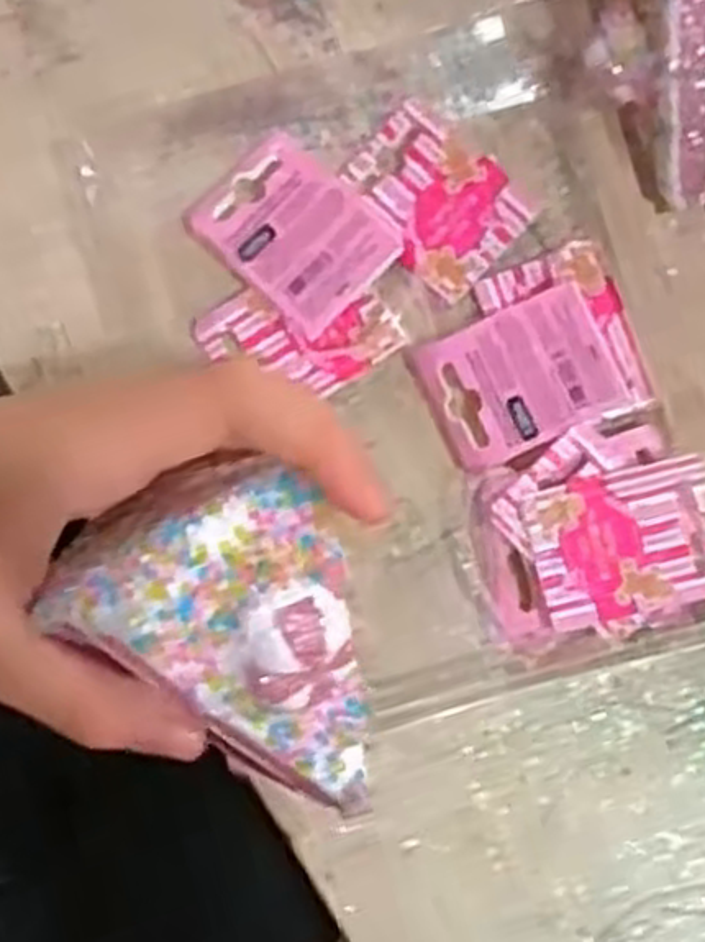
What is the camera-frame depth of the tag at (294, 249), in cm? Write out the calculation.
Opposite edges: (231, 170), (364, 294)
True size across the view ≈ 6.0 cm
Size in the image = √((364 - 231)² + (294 - 170)²) = 182 px
Focal length ≈ 1170 px
Depth = focal length · true size / size in the image = 1170 · 6.0 / 182 = 38.6 cm
